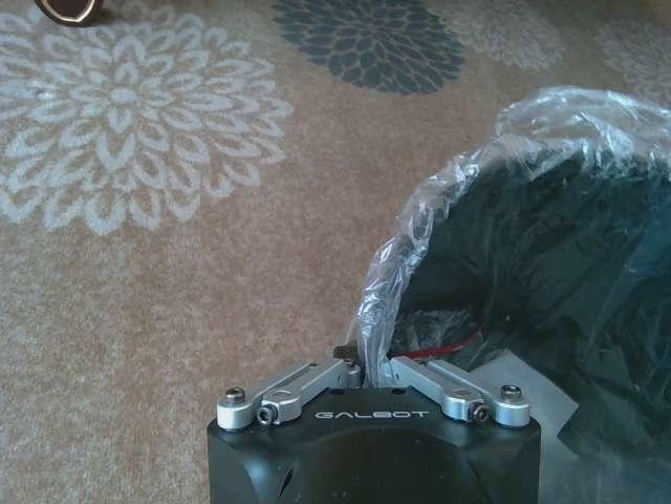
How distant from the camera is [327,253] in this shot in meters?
0.498

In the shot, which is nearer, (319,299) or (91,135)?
(319,299)

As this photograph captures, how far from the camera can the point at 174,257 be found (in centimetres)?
44.7

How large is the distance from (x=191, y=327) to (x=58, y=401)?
12.5 cm

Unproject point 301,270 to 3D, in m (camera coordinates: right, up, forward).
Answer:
(-0.042, -0.014, 0.478)

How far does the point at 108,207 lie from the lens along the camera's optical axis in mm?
459

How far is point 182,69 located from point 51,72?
165 millimetres

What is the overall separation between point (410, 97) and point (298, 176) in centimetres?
28.4

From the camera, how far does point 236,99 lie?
59.4 centimetres

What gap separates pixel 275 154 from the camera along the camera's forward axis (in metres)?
0.558

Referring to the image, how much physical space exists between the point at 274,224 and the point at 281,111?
7.94 inches

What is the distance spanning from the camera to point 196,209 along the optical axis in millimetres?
485

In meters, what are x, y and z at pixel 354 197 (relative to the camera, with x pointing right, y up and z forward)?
(0.023, 0.081, 0.553)

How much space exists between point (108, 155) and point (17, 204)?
0.109 meters

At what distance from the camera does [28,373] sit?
0.359m

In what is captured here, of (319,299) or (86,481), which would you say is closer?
(86,481)

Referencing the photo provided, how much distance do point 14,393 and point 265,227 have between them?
0.929ft

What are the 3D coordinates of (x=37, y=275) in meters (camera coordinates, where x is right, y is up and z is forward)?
(-0.295, -0.017, 0.403)

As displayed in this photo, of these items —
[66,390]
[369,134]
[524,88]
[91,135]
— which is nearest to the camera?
[66,390]

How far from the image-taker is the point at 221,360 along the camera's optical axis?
404 millimetres

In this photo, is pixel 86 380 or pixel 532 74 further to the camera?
pixel 532 74

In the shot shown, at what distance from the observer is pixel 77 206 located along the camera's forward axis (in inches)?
17.71

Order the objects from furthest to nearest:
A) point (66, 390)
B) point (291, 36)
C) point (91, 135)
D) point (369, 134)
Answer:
point (291, 36) > point (369, 134) > point (91, 135) > point (66, 390)
